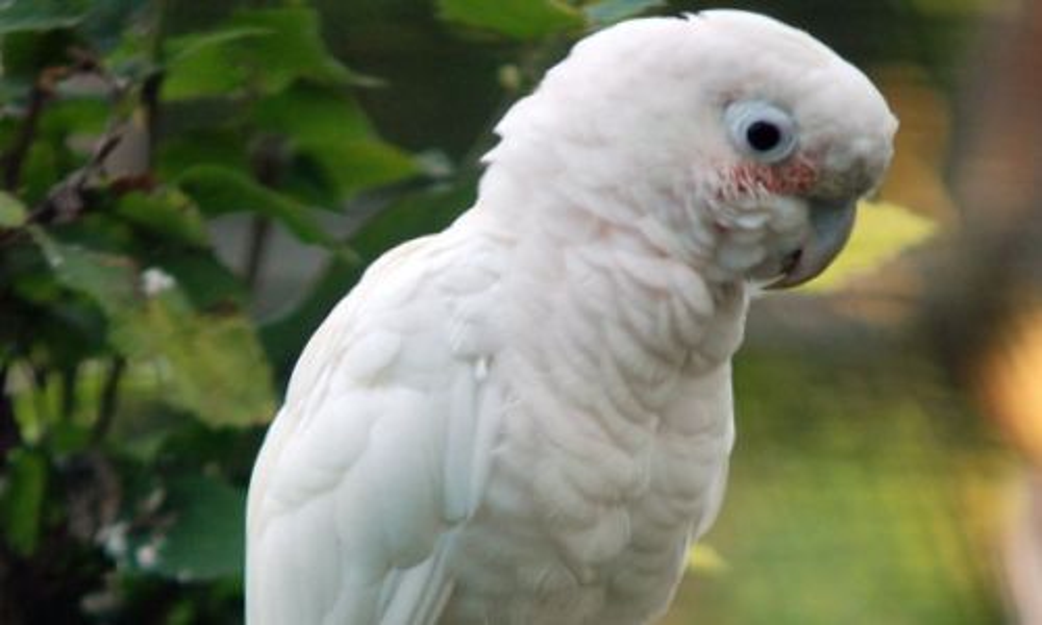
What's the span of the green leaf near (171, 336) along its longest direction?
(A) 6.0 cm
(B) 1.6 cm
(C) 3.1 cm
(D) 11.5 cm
A
